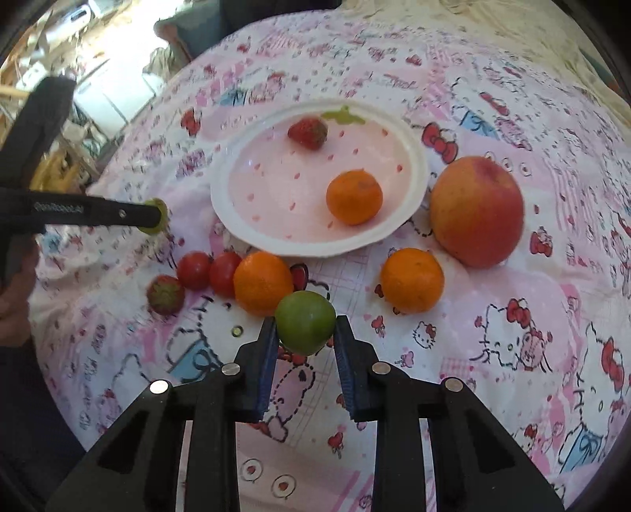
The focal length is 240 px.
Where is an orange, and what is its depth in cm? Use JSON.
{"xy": [353, 196], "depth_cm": 16.7}
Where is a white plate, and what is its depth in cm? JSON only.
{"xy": [417, 157], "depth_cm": 18.6}
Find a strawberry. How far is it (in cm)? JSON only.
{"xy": [308, 132], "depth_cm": 21.5}
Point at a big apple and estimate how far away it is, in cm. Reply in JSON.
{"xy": [477, 210], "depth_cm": 12.3}
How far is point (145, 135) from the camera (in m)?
0.304
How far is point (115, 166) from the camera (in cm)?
29.5
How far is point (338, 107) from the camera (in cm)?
23.3
